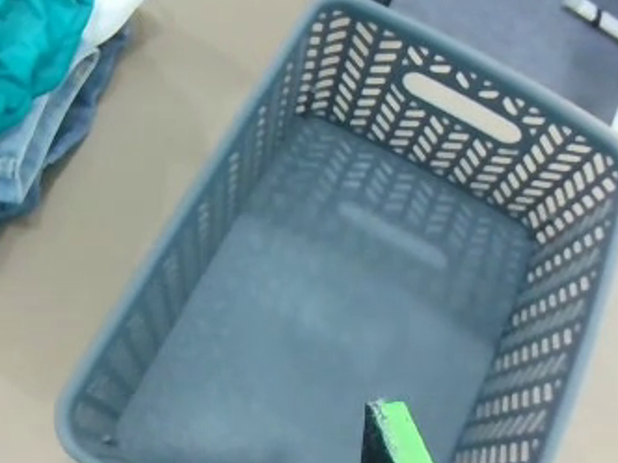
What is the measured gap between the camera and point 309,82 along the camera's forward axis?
1.510 feet

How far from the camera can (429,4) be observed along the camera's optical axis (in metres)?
1.75

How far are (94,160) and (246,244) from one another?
12.6 centimetres

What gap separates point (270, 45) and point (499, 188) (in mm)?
209

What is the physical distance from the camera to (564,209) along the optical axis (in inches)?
17.77

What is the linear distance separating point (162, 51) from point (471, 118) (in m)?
0.25

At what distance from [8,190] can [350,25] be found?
0.766 ft

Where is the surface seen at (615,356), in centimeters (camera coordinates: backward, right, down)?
(-47.7, 23.6, 9.1)

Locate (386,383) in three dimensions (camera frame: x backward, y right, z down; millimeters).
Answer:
(-434, 52, 99)

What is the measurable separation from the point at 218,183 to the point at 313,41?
116 mm

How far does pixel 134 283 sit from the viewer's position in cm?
30.8

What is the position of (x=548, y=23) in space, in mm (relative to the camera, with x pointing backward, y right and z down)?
(-1815, 700, -594)

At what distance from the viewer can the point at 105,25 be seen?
1.440 ft

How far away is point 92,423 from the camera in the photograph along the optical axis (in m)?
0.33

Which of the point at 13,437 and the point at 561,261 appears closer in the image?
the point at 13,437

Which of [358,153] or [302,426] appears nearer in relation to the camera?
[302,426]

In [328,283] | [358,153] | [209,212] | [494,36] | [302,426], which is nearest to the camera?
[209,212]

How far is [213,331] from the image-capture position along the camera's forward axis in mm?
428

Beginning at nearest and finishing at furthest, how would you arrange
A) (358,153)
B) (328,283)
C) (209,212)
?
(209,212)
(328,283)
(358,153)

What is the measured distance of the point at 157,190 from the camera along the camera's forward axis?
46.3 cm

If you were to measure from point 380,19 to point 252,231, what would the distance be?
0.17 metres

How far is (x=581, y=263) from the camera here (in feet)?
1.29

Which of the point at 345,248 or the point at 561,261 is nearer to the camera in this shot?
the point at 561,261
